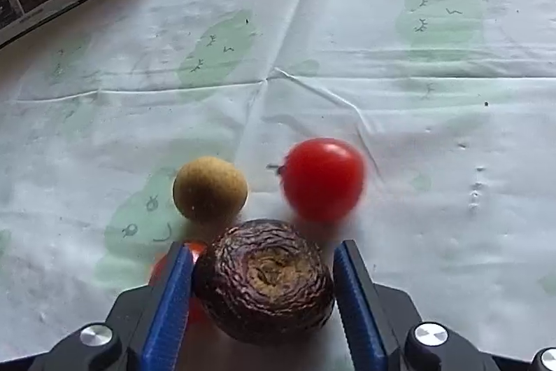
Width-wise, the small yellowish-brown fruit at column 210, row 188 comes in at 2.8 centimetres.
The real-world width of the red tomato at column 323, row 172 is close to 2.7 centimetres.
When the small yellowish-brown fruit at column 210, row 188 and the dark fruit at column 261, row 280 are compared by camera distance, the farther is the small yellowish-brown fruit.
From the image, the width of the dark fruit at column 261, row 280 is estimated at 3.3 centimetres.
